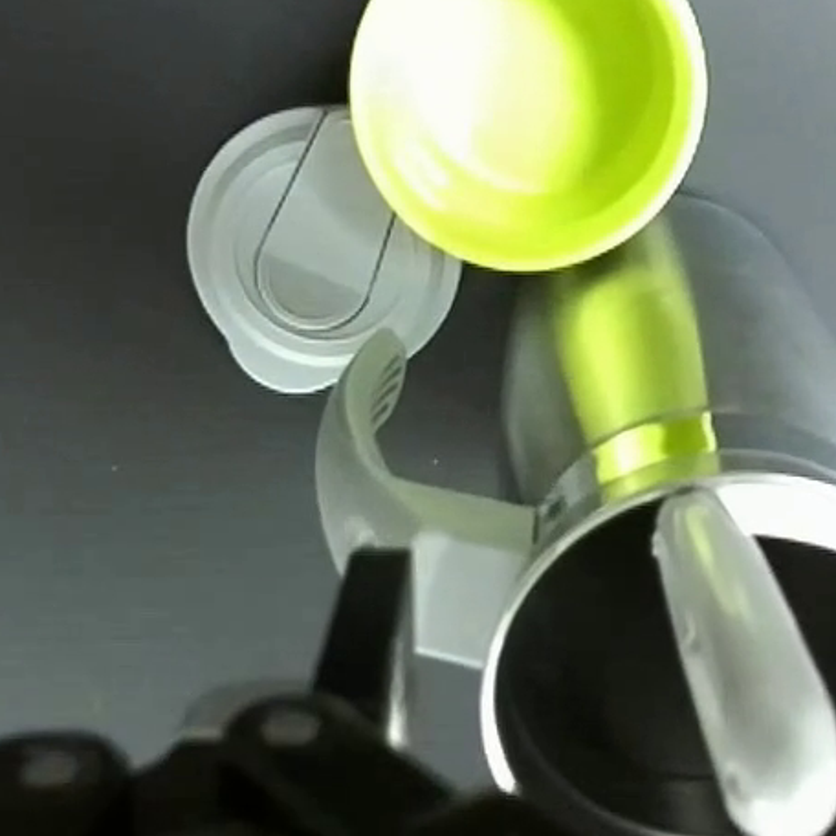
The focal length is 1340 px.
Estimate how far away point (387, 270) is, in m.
0.422
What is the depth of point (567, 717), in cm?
24.7
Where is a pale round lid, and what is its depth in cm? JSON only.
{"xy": [314, 274], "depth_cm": 42.4}
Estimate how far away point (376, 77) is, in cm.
32.9
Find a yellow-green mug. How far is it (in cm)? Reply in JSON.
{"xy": [527, 48], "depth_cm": 39.7}
